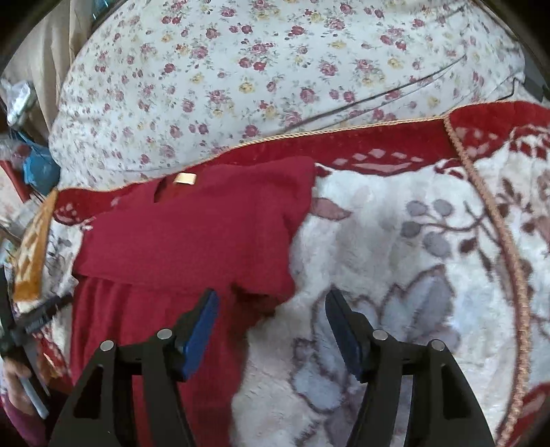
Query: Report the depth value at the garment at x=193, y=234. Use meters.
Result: 0.218 meters
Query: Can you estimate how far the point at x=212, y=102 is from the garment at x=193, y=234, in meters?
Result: 0.258 meters
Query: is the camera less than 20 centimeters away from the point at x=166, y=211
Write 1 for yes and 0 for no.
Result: 0
